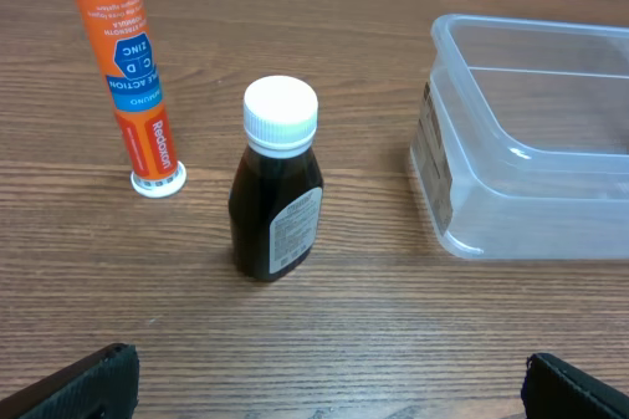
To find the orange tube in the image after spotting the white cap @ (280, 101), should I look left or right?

left

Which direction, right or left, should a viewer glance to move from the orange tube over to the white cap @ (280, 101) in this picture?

right

